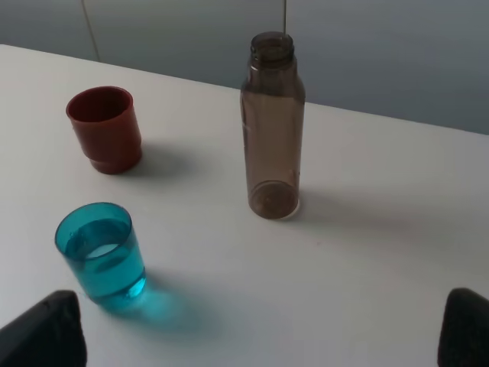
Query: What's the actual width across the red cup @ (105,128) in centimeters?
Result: 7.5 cm
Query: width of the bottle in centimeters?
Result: 6.2 cm
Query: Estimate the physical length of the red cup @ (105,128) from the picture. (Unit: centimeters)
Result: 11.4 cm
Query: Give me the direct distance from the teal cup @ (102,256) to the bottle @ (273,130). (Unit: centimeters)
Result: 19.9 cm
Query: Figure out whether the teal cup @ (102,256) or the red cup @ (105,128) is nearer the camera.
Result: the teal cup
